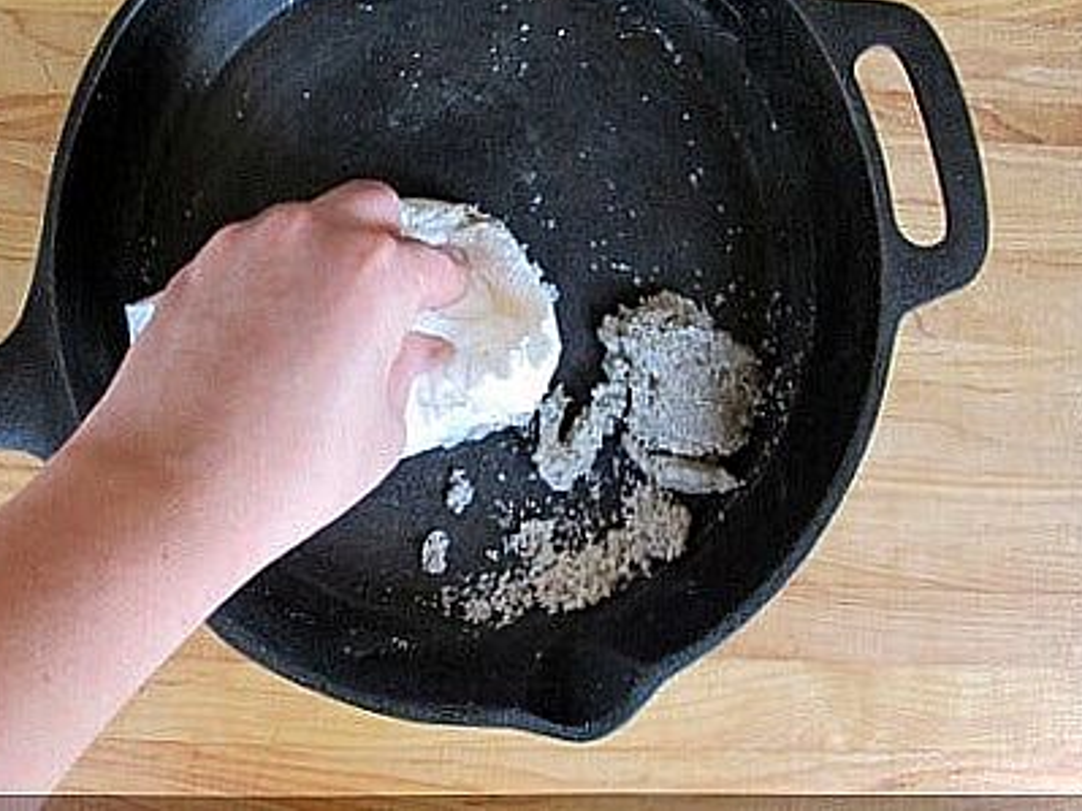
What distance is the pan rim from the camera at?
Approx. 83.7 centimeters.

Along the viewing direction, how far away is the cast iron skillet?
Approx. 89.9 centimeters.

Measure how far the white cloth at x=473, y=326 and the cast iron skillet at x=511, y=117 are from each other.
Approx. 7.9 centimeters.

